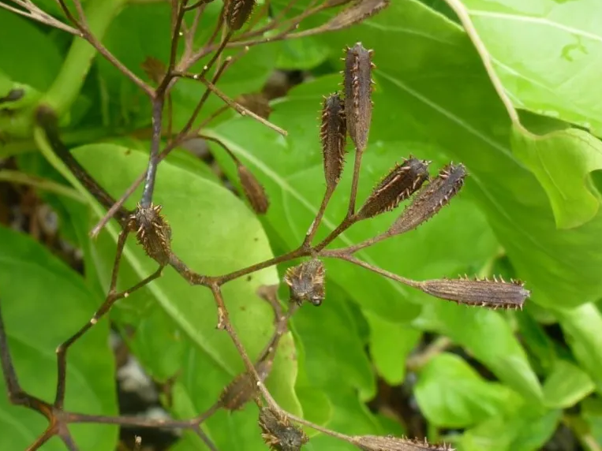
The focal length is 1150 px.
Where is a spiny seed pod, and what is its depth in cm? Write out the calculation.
Location: (480, 291)
Opposite edges: (421, 286), (529, 296)
Size in the image = sqrt((529 - 421)^2 + (296 - 286)^2) = 108 px
Actual size: about 1.2 cm
Distance from the camera = focal length * actual size / size in the image = 1150 * 1.2 / 108 = 12.8 cm
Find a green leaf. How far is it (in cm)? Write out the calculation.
Location: (202, 257)
Opposite edges: (115, 146), (298, 412)
Size in the image = sqrt((298 - 115)^2 + (412 - 146)^2) = 323 px
Actual size: about 4.5 cm
Distance from the camera = focal length * actual size / size in the image = 1150 * 4.5 / 323 = 16.0 cm
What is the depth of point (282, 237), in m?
0.194
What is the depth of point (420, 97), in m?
0.173
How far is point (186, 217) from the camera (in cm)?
16.1
